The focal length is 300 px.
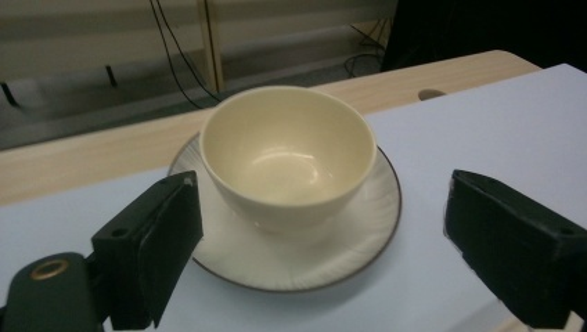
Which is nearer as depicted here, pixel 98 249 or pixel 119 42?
pixel 98 249

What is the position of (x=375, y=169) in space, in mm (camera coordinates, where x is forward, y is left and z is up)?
(259, -71, -3)

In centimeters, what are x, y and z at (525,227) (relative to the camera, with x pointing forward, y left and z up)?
(6.6, -5.1, -1.3)

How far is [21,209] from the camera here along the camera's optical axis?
23.9 centimetres

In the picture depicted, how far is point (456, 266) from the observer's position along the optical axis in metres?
0.227

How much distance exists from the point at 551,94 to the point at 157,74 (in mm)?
1630

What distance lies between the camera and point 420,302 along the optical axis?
0.208 meters

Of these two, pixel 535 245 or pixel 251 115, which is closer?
pixel 535 245

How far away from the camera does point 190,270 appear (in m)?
0.213

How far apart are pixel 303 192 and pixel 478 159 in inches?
7.43

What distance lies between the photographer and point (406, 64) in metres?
1.343

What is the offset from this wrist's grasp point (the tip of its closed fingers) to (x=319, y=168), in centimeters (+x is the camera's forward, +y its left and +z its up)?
(15.9, -1.3, 0.6)

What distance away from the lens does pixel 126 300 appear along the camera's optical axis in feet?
0.207

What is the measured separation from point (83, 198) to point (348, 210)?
220 millimetres

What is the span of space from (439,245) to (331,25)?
142.0 centimetres

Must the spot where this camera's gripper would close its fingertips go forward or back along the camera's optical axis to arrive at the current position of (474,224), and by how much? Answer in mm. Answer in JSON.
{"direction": "back", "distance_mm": 33}

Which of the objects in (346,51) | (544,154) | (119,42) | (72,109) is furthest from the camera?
(346,51)

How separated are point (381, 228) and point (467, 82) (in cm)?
34.1

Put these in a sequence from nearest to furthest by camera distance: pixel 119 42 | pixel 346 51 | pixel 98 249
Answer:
1. pixel 98 249
2. pixel 119 42
3. pixel 346 51

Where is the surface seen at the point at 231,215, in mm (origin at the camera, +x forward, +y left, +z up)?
(239, 49, -39)

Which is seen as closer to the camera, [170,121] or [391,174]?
[391,174]

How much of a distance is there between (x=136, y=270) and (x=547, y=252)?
0.084m

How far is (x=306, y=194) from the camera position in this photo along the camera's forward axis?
258 mm

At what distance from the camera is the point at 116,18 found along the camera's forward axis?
1.045 metres

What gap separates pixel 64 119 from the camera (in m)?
1.307

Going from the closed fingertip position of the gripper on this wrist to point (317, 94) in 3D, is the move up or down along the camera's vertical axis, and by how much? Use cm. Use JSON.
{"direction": "up", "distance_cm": 6.5}

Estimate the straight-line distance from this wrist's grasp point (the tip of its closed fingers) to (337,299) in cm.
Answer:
12.7
